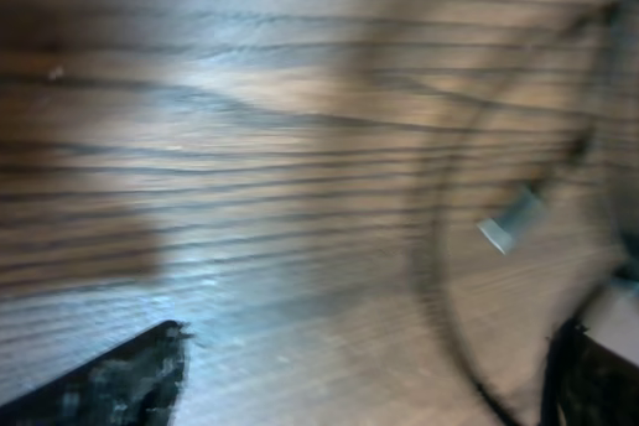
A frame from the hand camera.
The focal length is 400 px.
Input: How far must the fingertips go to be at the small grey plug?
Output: Roughly 107 mm.
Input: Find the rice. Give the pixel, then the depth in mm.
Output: Rice not visible.
